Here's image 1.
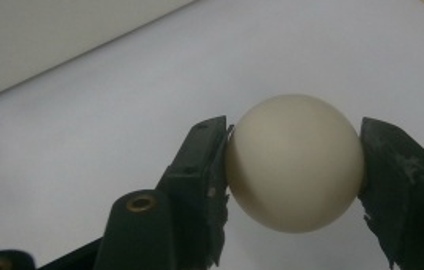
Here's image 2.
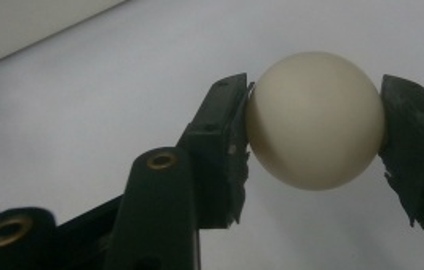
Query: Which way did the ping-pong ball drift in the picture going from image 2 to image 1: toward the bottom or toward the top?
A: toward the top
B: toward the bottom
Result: B
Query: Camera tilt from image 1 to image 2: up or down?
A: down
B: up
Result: A
